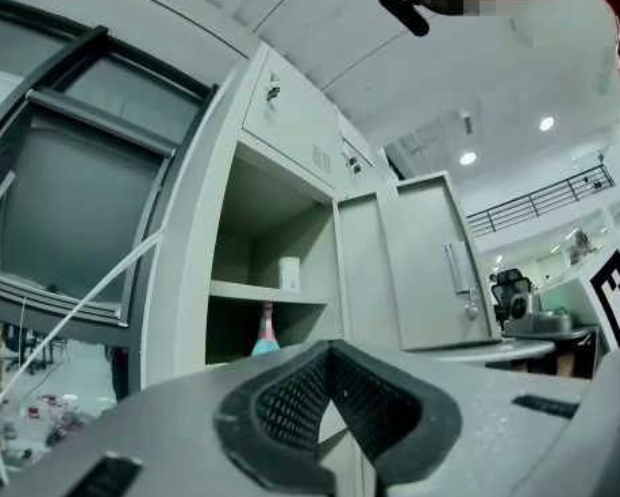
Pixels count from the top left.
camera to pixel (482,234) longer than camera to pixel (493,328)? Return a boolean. True
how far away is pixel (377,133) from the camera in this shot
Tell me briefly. Roughly 167.7 cm from the viewpoint.
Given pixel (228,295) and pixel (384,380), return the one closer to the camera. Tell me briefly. Pixel (384,380), I think.
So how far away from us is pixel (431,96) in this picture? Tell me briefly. Close to 132.7 cm.
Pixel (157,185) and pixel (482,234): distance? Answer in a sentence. It's about 733.1 cm.
